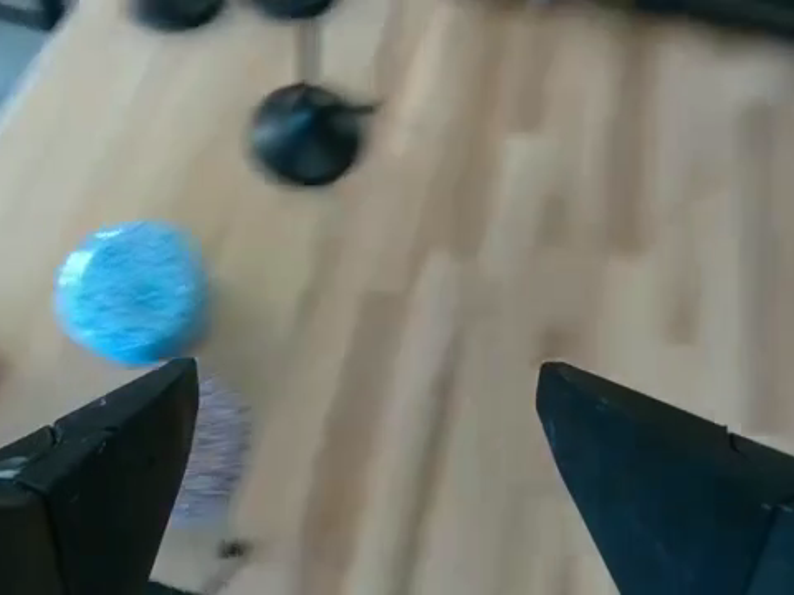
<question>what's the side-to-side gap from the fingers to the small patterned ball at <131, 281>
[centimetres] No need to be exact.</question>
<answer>9 left</answer>
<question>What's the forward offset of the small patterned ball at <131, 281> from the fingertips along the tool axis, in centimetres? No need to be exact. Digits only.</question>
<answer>12</answer>
